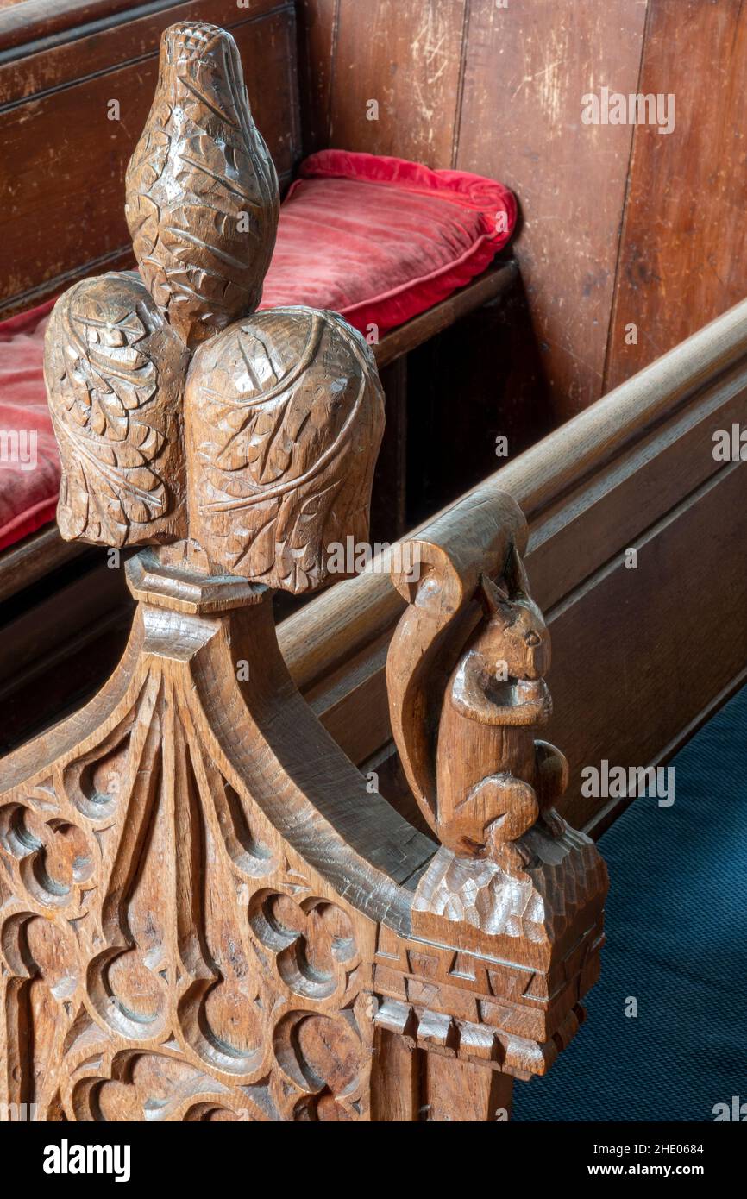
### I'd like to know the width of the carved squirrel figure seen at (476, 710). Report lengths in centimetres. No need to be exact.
8 centimeters.

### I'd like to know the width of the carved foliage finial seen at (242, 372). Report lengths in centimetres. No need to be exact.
15 centimeters.

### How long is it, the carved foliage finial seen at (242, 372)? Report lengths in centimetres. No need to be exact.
27 centimeters.

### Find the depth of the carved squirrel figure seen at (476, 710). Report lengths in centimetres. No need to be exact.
108 centimeters.

